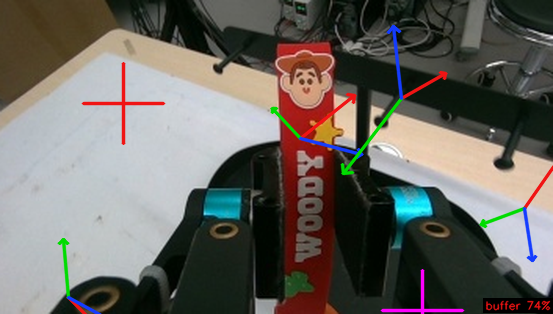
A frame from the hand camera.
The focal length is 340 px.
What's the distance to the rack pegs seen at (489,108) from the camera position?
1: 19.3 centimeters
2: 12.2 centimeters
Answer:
1: 19.3 centimeters
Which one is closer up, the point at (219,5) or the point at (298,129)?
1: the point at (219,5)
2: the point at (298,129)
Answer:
2: the point at (298,129)
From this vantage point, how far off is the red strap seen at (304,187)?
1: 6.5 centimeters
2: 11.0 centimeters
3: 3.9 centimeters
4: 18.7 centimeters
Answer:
2: 11.0 centimeters
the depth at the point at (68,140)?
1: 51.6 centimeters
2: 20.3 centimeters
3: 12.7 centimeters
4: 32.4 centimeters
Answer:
1: 51.6 centimeters
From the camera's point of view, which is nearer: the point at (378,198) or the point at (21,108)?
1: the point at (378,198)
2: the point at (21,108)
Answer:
1: the point at (378,198)
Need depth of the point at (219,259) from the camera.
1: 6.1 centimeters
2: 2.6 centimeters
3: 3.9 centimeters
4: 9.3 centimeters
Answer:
1: 6.1 centimeters
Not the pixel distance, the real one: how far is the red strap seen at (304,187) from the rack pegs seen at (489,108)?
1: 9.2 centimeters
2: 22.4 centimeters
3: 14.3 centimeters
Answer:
3: 14.3 centimeters
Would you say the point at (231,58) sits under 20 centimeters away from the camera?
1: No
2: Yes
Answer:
1: No
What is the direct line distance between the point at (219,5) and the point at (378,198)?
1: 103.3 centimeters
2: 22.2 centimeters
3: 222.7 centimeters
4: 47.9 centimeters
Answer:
3: 222.7 centimeters
